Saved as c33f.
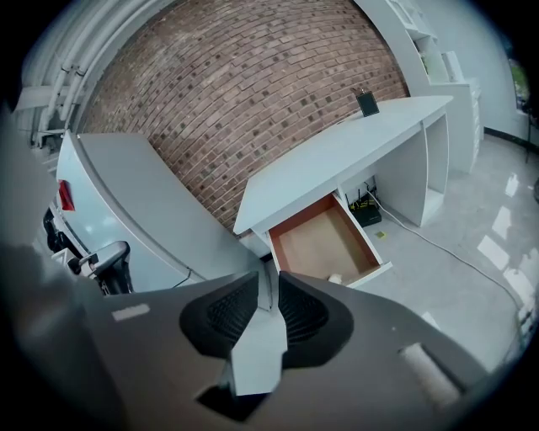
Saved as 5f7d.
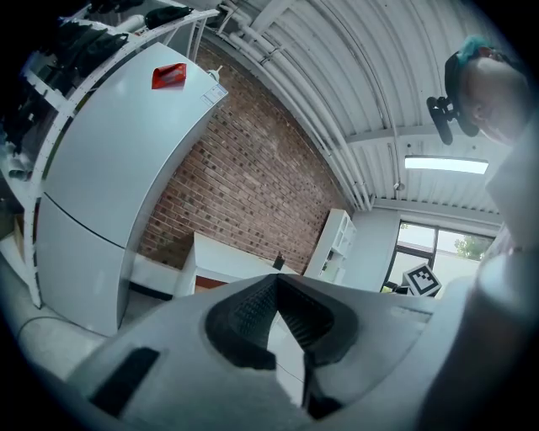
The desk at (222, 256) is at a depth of 853 millimetres.
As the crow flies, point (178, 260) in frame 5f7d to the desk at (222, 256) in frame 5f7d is 524 millimetres.
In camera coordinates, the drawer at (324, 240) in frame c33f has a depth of 474 millimetres.
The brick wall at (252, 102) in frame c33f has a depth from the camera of 671 millimetres.
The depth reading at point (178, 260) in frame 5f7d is 956 millimetres.
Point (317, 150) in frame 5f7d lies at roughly 1917 millimetres from the camera.
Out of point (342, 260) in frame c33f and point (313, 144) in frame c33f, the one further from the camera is point (313, 144) in frame c33f.
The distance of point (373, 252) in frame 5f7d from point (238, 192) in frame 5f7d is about 3016 millimetres.
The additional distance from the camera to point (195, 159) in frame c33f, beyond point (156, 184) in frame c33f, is 240 millimetres.
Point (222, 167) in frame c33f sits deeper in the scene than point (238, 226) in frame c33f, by 462 millimetres.
